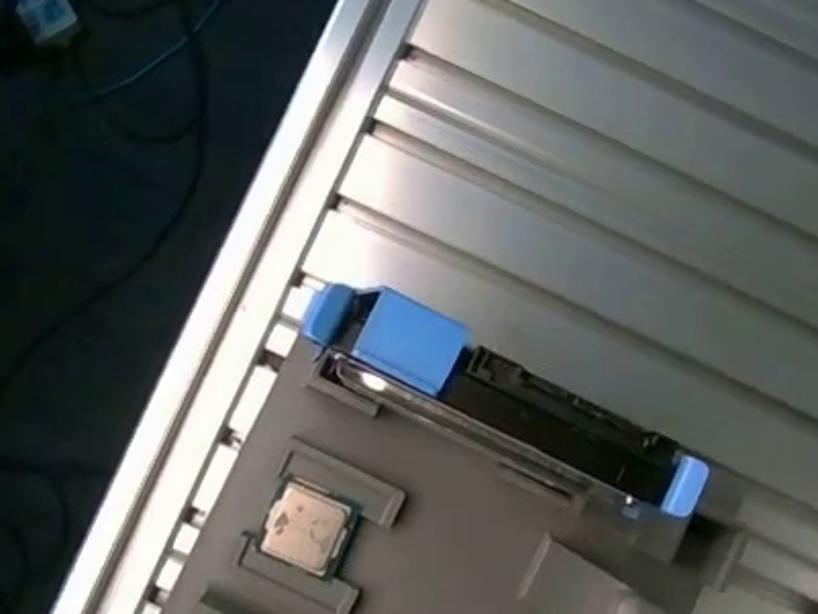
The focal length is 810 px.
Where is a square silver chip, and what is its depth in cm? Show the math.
Pixel: (309, 521)
Endpoints: (269, 510), (342, 547)
Size in pixels = √((342 − 269)² + (547 − 510)²) = 82 px
True size ≈ 3.5 cm
Distance = focal length × true size / size in pixels = 810 × 3.5 / 82 = 34.6 cm
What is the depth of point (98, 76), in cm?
119.0
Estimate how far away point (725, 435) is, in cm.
37.8
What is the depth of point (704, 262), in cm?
38.0
